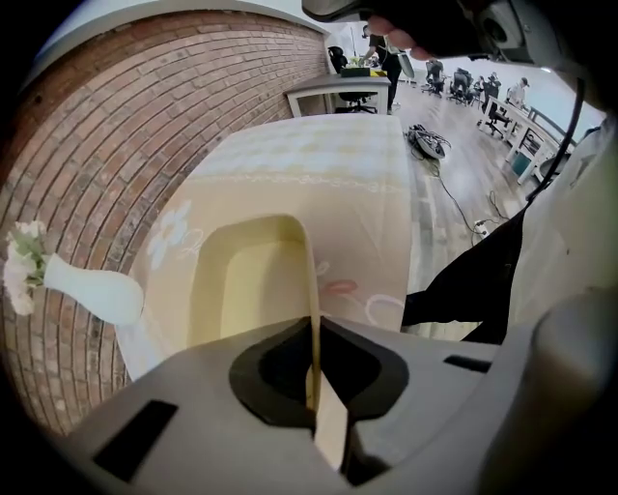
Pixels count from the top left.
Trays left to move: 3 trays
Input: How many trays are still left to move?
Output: There are 3 trays left to move.
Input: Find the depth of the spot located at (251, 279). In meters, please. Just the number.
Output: 0.158
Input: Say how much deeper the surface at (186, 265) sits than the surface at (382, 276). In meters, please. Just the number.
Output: 0.066
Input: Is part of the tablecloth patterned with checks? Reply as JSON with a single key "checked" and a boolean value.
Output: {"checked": true}
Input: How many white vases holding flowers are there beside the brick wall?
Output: Just one
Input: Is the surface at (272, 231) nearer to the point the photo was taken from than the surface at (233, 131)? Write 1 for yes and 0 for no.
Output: 1
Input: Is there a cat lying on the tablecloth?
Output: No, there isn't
